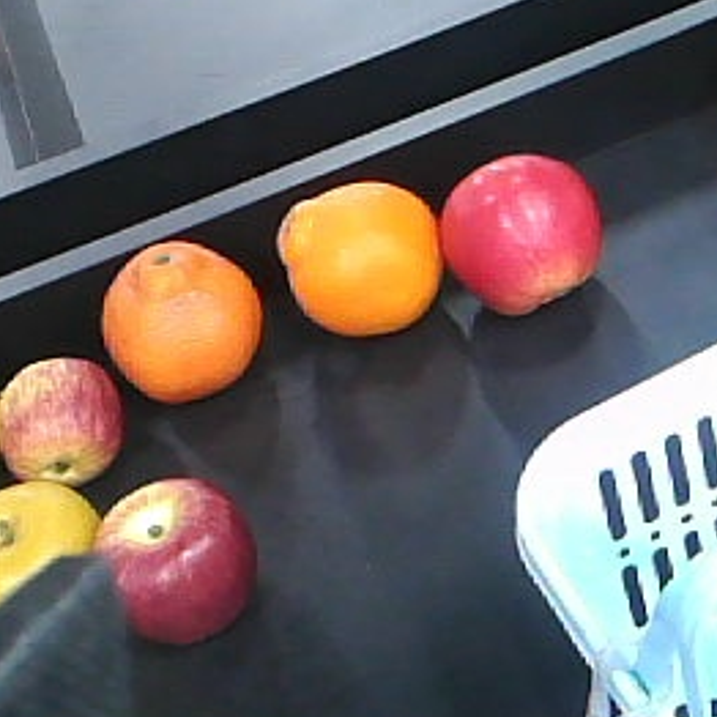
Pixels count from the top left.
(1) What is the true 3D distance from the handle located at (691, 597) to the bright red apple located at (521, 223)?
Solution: Close to 38.8 cm.
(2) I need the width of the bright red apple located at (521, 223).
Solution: 9.3 cm
